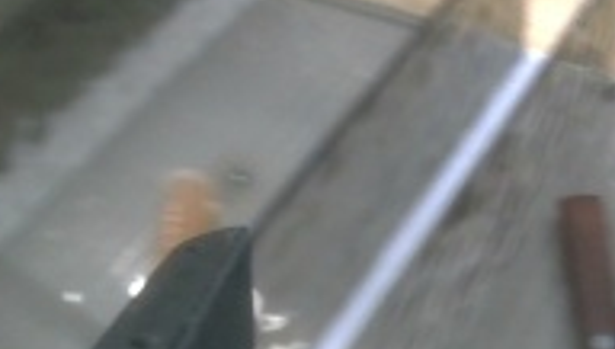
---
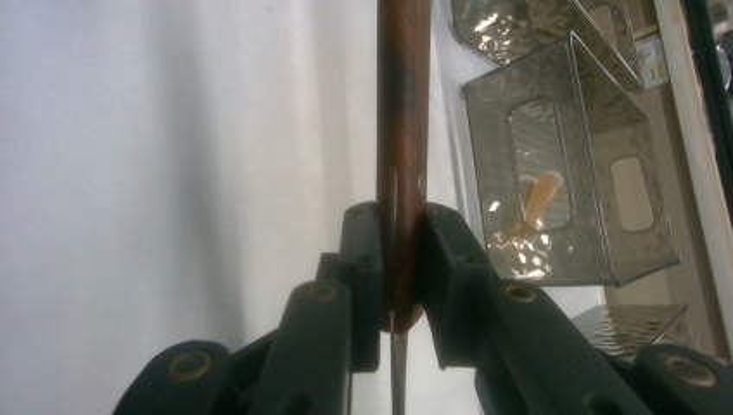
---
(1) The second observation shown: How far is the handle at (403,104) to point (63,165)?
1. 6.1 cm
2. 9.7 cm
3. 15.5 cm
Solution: 2. 9.7 cm
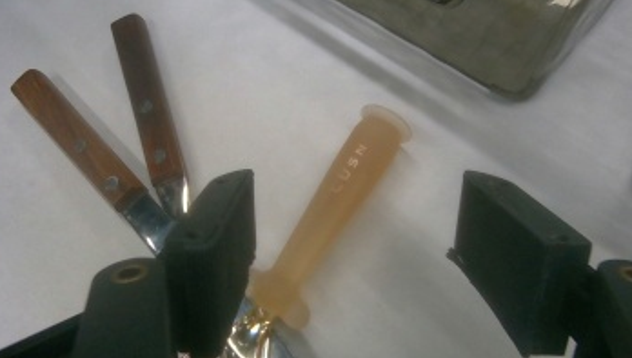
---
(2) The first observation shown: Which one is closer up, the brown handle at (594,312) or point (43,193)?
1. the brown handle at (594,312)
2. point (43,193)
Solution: 1. the brown handle at (594,312)
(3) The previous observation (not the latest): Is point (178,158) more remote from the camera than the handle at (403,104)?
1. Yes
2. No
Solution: 1. Yes
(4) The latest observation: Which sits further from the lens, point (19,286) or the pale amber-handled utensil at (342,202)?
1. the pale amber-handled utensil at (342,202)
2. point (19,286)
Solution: 2. point (19,286)
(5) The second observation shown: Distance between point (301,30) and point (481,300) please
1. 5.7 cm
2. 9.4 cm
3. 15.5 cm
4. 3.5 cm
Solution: 3. 15.5 cm
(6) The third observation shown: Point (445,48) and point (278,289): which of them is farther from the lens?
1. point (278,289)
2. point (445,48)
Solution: 2. point (445,48)
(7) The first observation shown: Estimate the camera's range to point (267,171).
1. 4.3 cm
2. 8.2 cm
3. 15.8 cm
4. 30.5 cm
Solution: 4. 30.5 cm
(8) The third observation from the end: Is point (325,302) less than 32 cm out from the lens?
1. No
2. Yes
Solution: 2. Yes
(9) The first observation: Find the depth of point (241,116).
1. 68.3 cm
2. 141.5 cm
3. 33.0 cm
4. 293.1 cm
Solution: 3. 33.0 cm
